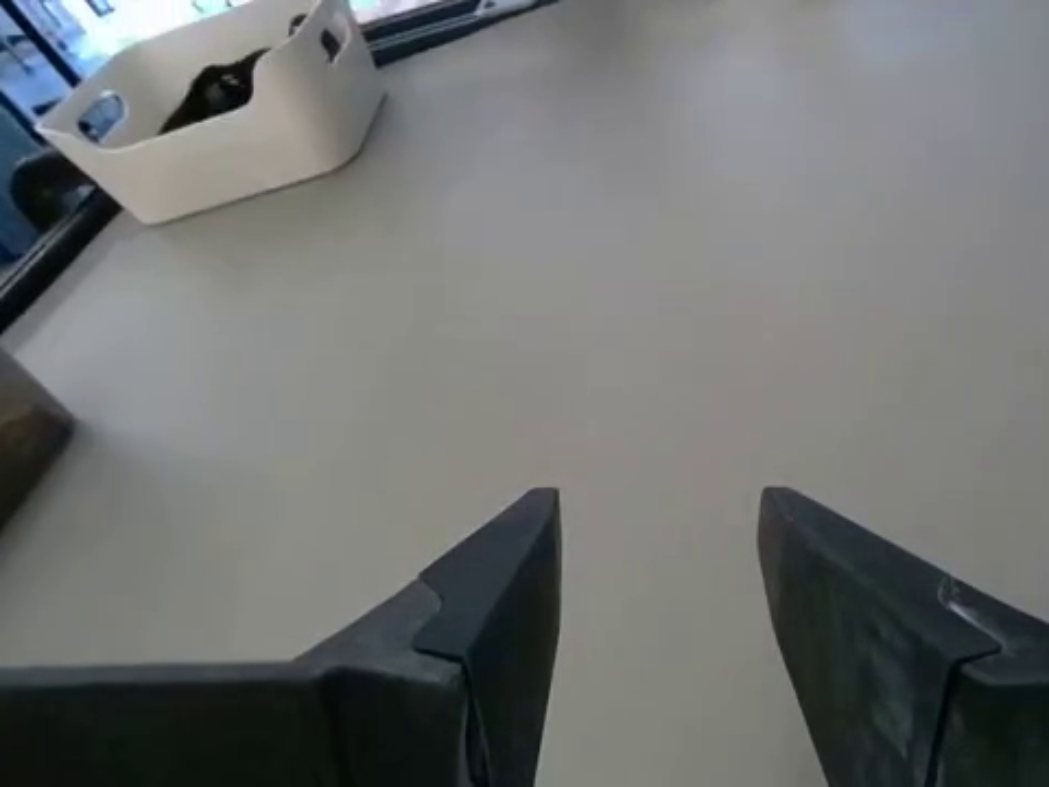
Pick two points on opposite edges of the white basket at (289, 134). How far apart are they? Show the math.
Actual size: about 20.3 cm
Opposite edges: (75, 163), (369, 57)
Apparent size = sqrt((369 - 75)^2 + (163 - 57)^2) = 313 px
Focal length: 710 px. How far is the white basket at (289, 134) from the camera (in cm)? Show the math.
Depth = focal length * actual size / apparent size = 710 * 20.3 / 313 = 46.0 cm
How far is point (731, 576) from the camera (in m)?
0.20
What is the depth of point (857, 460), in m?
0.22
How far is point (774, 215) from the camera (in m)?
0.30
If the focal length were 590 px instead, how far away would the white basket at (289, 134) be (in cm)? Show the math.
Depth = focal length * actual size / apparent size = 590 * 20.3 / 313 = 38.3 cm
